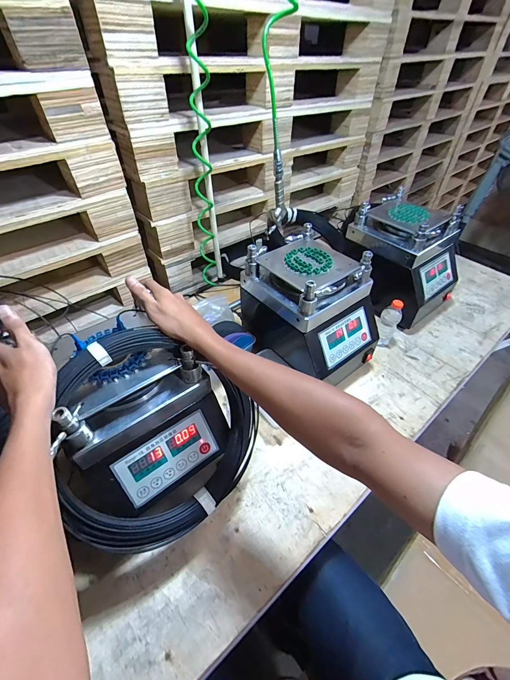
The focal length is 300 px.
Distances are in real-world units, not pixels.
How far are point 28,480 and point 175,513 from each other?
261mm

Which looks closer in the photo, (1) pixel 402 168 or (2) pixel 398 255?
(2) pixel 398 255

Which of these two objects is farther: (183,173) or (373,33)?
(373,33)

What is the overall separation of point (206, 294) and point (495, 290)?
3.516 feet

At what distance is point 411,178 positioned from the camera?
1.838 meters

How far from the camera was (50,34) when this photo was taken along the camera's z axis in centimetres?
60.1

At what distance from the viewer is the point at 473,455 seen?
83.9 centimetres

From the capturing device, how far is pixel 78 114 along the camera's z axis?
691 millimetres

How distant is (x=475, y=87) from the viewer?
1.897m

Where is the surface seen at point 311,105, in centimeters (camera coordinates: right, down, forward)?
(20.4, -84.6, 108.4)

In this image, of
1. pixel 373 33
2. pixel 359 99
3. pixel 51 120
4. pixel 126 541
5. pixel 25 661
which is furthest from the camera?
pixel 359 99

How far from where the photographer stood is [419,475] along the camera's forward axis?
0.860 feet

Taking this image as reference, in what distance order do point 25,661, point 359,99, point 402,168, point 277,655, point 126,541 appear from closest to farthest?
1. point 25,661
2. point 126,541
3. point 277,655
4. point 359,99
5. point 402,168

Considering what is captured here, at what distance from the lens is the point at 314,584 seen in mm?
561

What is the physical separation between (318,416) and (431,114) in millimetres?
2111

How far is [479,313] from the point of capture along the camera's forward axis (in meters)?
0.999

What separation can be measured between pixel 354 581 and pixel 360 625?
2.42 inches

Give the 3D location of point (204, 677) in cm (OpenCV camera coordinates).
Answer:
(-7.0, 47.2, 41.9)

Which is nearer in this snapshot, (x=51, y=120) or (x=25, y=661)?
(x=25, y=661)

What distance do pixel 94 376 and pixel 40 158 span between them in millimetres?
602

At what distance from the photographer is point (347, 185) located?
1458 millimetres

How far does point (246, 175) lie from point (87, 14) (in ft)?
2.016

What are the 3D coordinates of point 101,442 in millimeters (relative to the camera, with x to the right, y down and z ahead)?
(-212, 142, 415)
